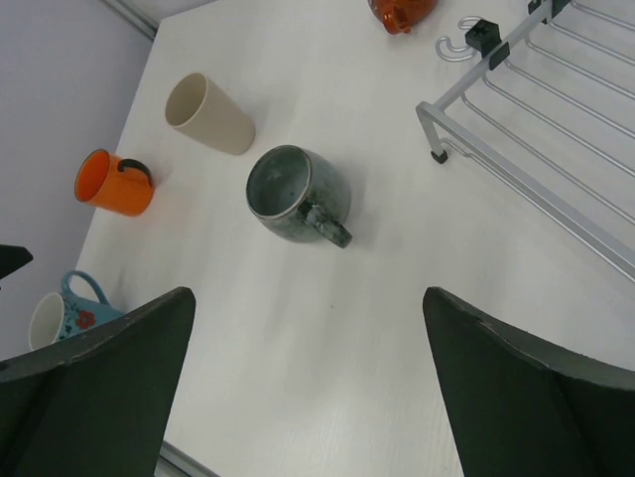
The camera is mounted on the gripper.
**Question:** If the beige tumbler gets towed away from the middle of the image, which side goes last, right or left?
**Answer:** right

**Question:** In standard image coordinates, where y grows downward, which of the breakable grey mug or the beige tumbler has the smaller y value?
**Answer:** the beige tumbler

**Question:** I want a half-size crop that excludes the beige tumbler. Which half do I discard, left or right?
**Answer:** left

